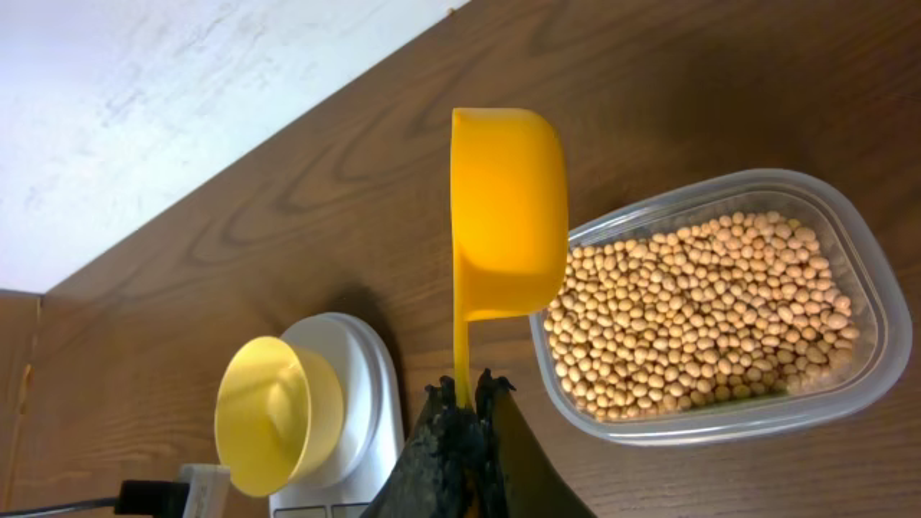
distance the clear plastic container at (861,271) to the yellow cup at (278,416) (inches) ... 16.3
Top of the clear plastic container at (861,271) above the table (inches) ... 2.9
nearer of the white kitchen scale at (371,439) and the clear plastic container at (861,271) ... clear plastic container
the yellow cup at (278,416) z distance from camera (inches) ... 16.1
